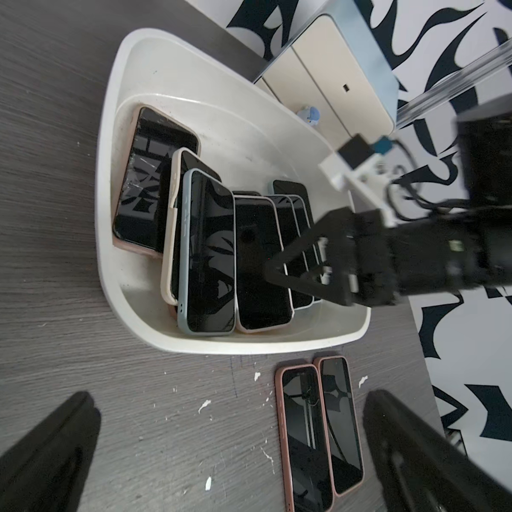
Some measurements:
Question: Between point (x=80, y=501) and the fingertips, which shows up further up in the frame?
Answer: The fingertips.

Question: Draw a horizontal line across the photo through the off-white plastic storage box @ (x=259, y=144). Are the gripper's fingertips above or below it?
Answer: Below.

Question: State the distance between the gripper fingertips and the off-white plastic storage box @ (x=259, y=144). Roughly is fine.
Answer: 39 cm.

